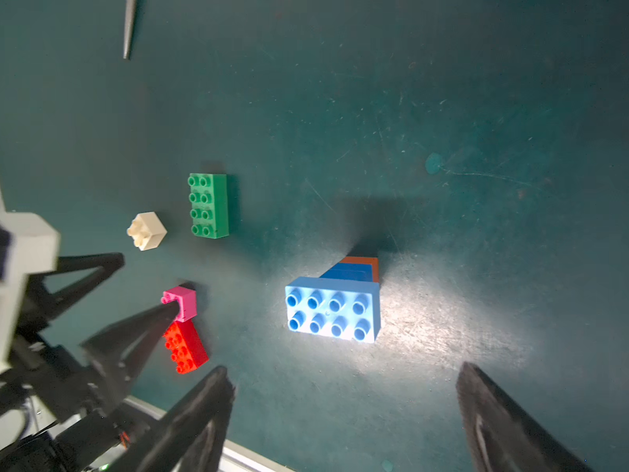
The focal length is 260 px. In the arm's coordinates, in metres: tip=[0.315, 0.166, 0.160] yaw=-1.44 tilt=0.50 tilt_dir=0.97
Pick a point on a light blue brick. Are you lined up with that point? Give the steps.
Light blue brick: pixel (357, 295)
Going straight down, the gripper lands at: (403, 270)
Gap right in the picture ≈ -0.018 m
Gap up in the picture ≈ 0.002 m
Picture right, in the arm's axes = (cos(yaw), sin(yaw)) = (cos(-1.44), sin(-1.44)) = (0.130, -0.991)
Picture up, in the arm's axes = (-sin(yaw), cos(yaw)) = (0.991, 0.130)
Move = gap right × picture right + gap up × picture up = -0.018 × (0.130, -0.991) + 0.002 × (0.991, 0.130) = (0.000, 0.018) m
New position = tip + move = (0.315, 0.166) + (0.000, 0.018) = (0.315, 0.184) m
Length of the move = √(0.000² + 0.018²) = 0.018 m
Lined up (within 0.02 m)? 0.018 < 0.02, so yes
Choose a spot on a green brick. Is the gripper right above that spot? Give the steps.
Green brick: pixel (207, 197)
Going straight down, the gripper lands at: (403, 270)
Gap right in the picture ≈ -0.203 m
Gap up in the picture ≈ 0.057 m
Picture right, in the arm's axes = (cos(yaw), sin(yaw)) = (cos(-1.44), sin(-1.44)) = (0.130, -0.991)
Picture up, in the arm's axes = (-sin(yaw), cos(yaw)) = (0.991, 0.130)
Move = gap right × picture right + gap up × picture up = -0.203 × (0.130, -0.991) + 0.057 × (0.991, 0.130) = (0.030, 0.209) m
New position = tip + move = (0.315, 0.166) + (0.030, 0.209) = (0.345, 0.375) m
Length of the move = √(0.030² + 0.209²) = 0.211 m
Lined up (within 0.02 m)? 0.211 ≥ 0.02, so no
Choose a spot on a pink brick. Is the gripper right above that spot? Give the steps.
Pink brick: pixel (189, 308)
Going straight down, the gripper lands at: (403, 270)
Gap right in the picture ≈ -0.262 m
Gap up in the picture ≈ -0.075 m
Picture right, in the arm's axes = (cos(yaw), sin(yaw)) = (cos(-1.44), sin(-1.44)) = (0.130, -0.991)
Picture up, in the arm's axes = (-sin(yaw), cos(yaw)) = (0.991, 0.130)
Move = gap right × picture right + gap up × picture up = -0.262 × (0.130, -0.991) + (-0.075) × (0.991, 0.130) = (-0.108, 0.250) m
New position = tip + move = (0.315, 0.166) + (-0.108, 0.250) = (0.207, 0.416) m
Length of the move = √((-0.108)² + 0.250²) = 0.272 m
Lined up (within 0.02 m)? 0.272 ≥ 0.02, so no
